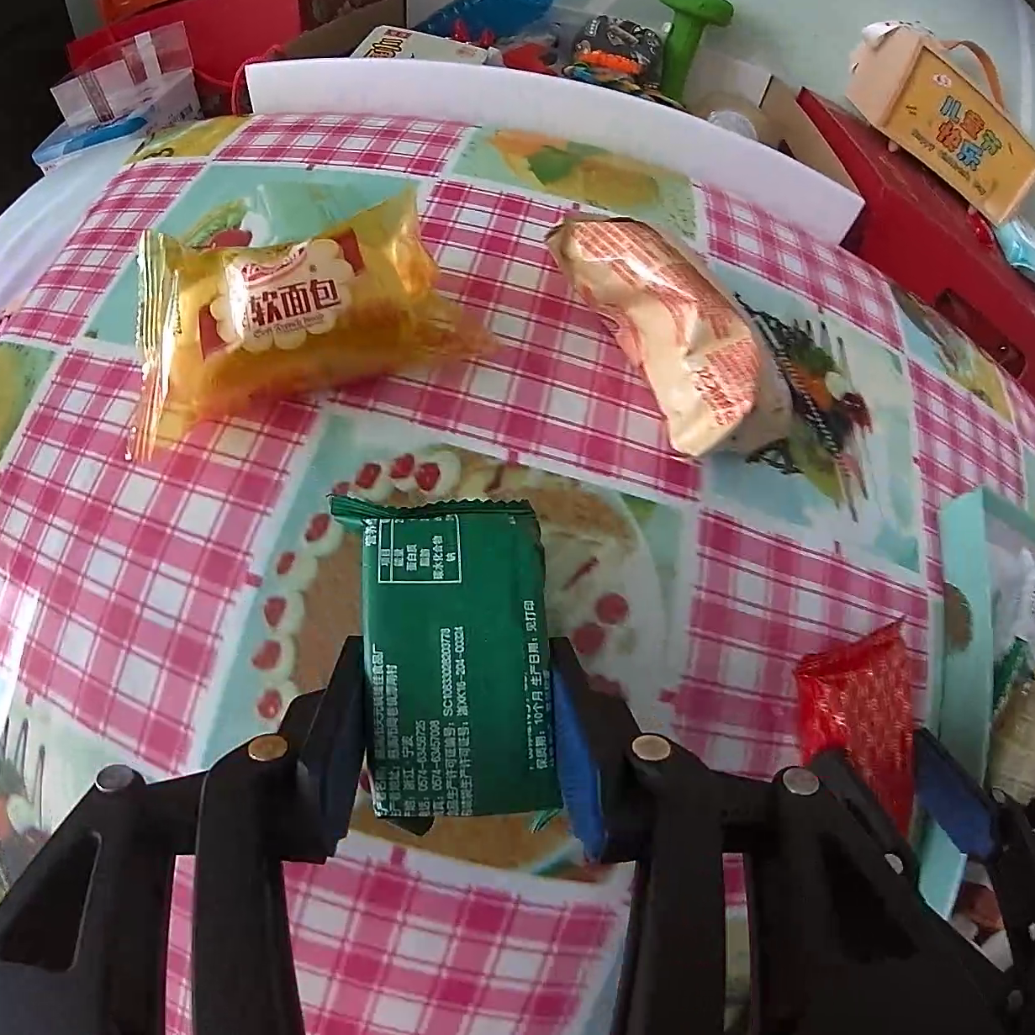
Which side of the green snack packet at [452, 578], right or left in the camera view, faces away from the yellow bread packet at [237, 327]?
Right.
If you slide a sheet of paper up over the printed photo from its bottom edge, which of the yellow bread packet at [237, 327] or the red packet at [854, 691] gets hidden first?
The red packet.
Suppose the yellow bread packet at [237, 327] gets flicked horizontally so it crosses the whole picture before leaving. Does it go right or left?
Right.
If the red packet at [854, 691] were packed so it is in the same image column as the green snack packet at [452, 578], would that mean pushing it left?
Yes.
